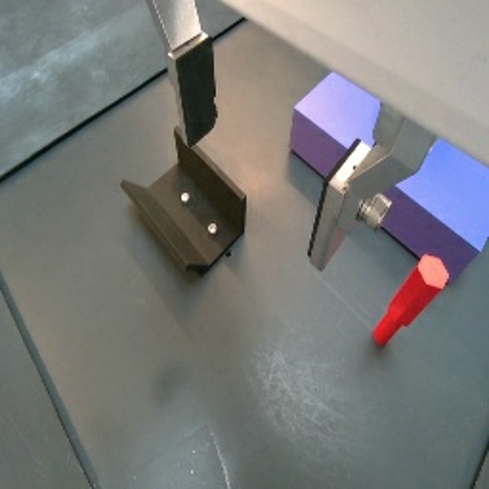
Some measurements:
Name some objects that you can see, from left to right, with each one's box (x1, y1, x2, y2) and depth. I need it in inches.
black metal bracket: [120, 128, 246, 273], 14.3 in
blue rectangular block: [290, 74, 489, 281], 11.9 in
red hexagonal peg: [372, 254, 449, 346], 8.5 in

